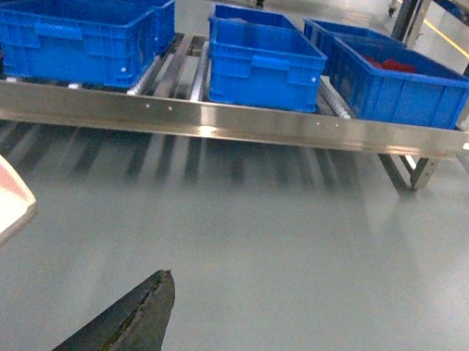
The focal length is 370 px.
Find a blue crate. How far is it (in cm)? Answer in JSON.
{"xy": [268, 67], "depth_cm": 97.9}
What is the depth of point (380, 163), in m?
1.66
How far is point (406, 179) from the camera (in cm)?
158.6
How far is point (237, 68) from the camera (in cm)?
98.0
